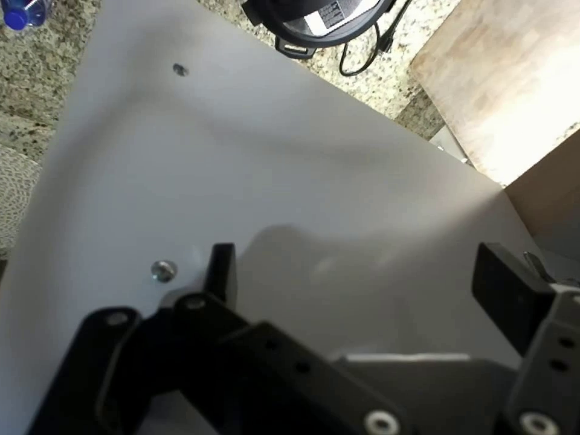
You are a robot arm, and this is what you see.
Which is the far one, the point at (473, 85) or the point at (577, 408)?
point at (473, 85)

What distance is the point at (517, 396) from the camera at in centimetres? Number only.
7.7

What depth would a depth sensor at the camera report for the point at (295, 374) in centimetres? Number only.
8.4

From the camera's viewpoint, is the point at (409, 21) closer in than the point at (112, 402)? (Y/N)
N

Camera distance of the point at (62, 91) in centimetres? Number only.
97.0

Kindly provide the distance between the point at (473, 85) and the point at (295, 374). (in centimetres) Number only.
90.1

